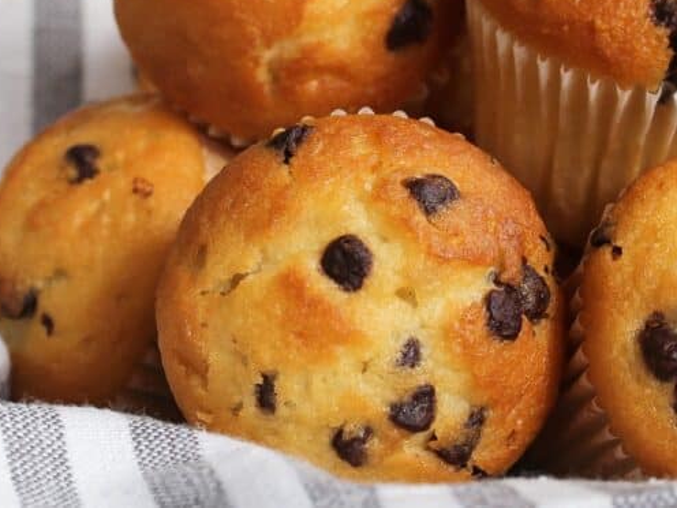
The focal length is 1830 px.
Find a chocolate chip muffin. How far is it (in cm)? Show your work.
Pixel: (365, 303)
Opposite edges: (171, 254), (561, 353)
Apparent size = √((561 - 171)² + (353 - 254)²) = 402 px
Real size ≈ 6.8 cm
Distance from the camera = focal length × real size / apparent size = 1830 × 6.8 / 402 = 31.0 cm
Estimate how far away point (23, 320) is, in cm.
36.1
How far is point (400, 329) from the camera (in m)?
0.303
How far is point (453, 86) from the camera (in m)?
0.379
